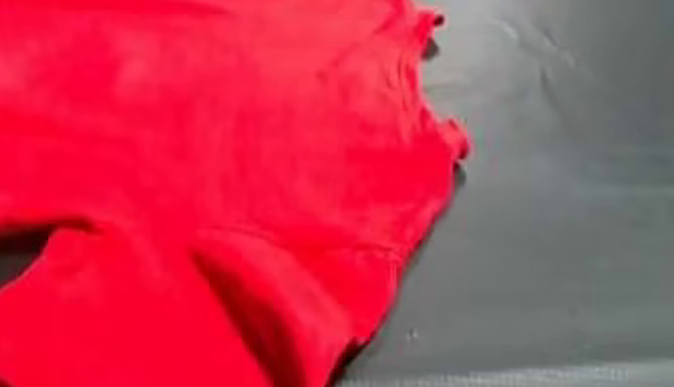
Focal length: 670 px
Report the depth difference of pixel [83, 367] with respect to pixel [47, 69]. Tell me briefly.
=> Around -7.4 inches, I think.
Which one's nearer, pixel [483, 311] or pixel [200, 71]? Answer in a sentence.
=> Pixel [483, 311] sits closer.
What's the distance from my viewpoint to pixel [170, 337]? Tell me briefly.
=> 9.6 inches, roughly.
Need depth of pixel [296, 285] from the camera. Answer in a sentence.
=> The camera is 10.0 inches from pixel [296, 285].
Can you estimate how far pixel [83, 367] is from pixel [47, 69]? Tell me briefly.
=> roughly 9.9 inches
